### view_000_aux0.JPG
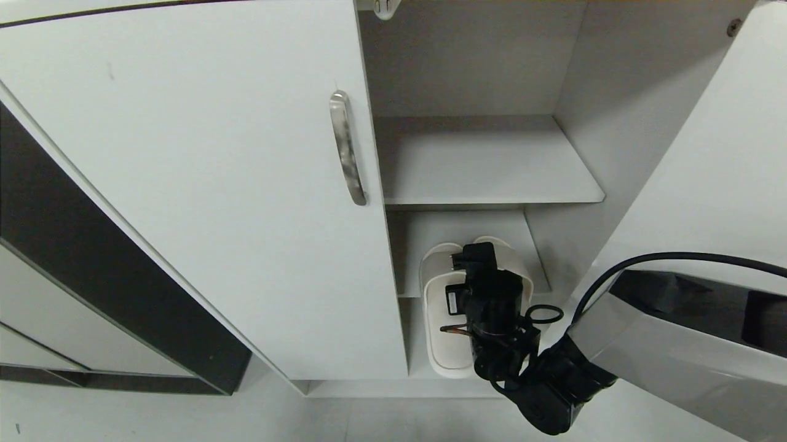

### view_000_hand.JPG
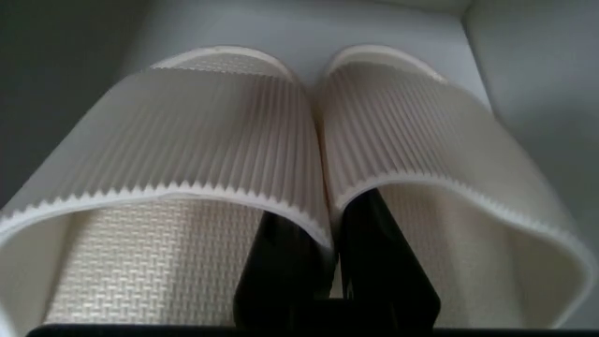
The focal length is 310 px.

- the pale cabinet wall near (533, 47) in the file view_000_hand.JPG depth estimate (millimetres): 204
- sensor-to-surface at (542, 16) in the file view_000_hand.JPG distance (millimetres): 201
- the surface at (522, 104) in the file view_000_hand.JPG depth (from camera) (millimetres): 209
